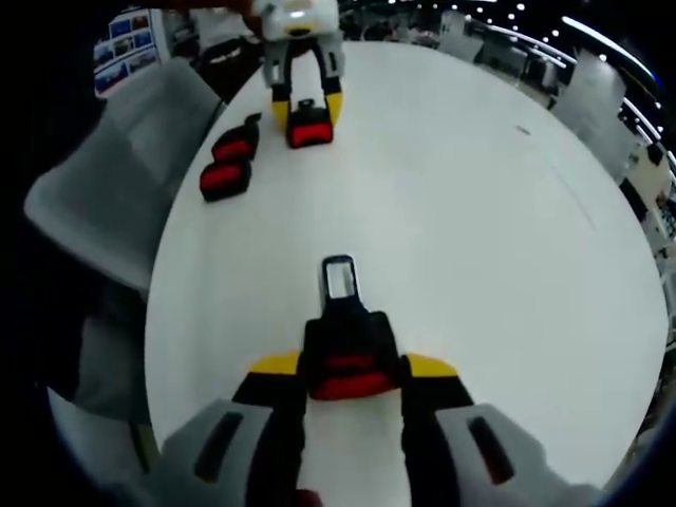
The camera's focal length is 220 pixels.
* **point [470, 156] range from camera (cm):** 23.6
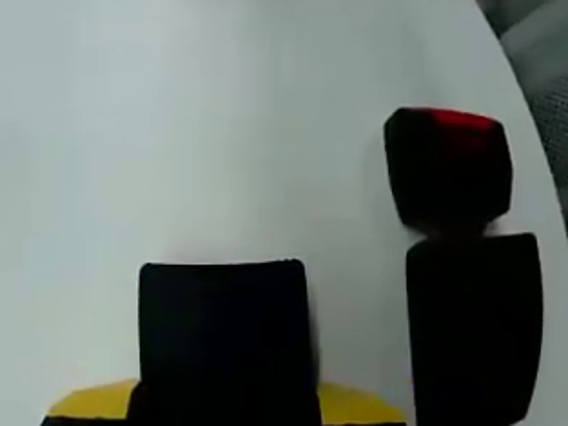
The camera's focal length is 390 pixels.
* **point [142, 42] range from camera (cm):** 17.0
